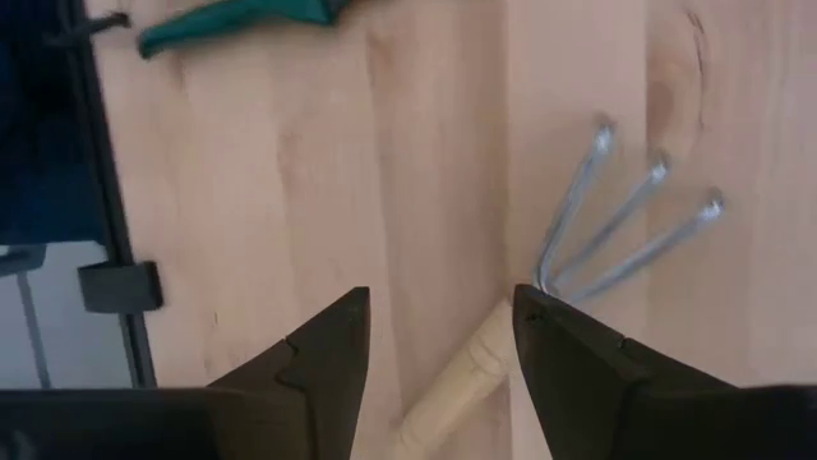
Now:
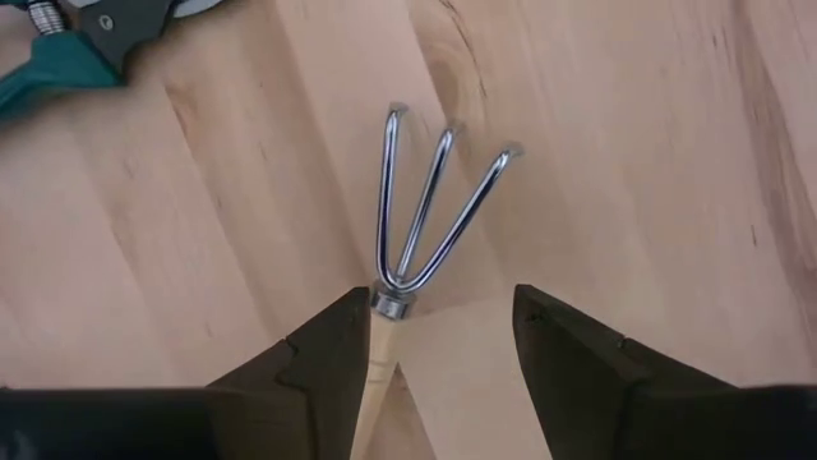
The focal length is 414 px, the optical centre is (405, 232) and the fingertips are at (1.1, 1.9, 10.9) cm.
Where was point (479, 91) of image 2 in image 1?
[696, 124]
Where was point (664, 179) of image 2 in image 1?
out of view
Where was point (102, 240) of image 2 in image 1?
[267, 162]
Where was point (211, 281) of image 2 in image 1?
[352, 230]
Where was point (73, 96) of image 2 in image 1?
[281, 24]
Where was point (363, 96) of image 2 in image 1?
[566, 97]
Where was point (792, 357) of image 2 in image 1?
out of view
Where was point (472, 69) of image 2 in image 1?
[696, 98]
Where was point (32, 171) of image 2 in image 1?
[226, 84]
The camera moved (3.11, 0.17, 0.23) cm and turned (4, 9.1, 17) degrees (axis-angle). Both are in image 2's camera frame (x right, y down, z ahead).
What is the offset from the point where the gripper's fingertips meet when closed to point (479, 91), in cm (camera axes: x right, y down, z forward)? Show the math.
Match in image 1: (696, 124)
Lens distortion: small
Without the rotation = (696, 124) rotated by (-4, -9.1, -17) degrees = (569, 99)
Disparity in x = 569 - 479 = 90 px
Pixels from centre = 569 - 405 = 164 px
Depth = (focal length * move right - pixels from centre * move ahead) / disparity = (414 * 3.11 - 164 * 0.23) / 90 = (1287.54 - 37.72) / 90 = 1249.82 / 90 = 13.9 cm
Right of the camera = (x - centre x) * depth / focal length = (479 - 405) * 13.9 / 414 = 2.5 cm
Down from the camera = (y - centre y) * depth / focal length = (91 - 232) * 13.9 / 414 = -4.7 cm
From the fingertips = (right, down, depth) - fingertips = (2.5, -4.7, 13.9) - (1.1, 1.9, 10.9) = (1.4, -6.6, 3.0) cm
If I closed now, would that point be between the fingertips? no
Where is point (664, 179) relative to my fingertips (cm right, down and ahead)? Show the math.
Match in image 1: out of view, so can't triangulate
Depth ~ 13.0 cm
Right of the camera = (x - centre x) * depth / focal length = (664 - 405) * 13.0 / 414 = 8.1 cm
Down from the camera = (y - centre y) * depth / focal length = (179 - 232) * 13.0 / 414 = -1.7 cm
From the fingertips = (right, down, depth) - fingertips = (8.1, -1.7, 13.0) - (1.1, 1.9, 10.9) = (7.0, -3.6, 2.1) cm
If I closed now, would that point be between the fingertips? no
